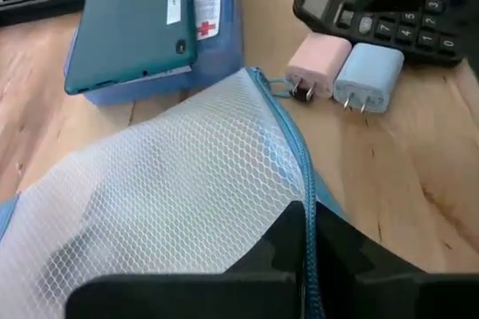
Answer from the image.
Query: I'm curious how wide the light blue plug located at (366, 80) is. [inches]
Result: 1.7 in
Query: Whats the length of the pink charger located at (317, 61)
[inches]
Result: It's 2.4 in long.
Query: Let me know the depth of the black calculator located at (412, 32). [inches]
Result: Roughly 9.3 in.
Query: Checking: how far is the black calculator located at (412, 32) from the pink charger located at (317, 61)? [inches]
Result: Roughly 3.3 in.
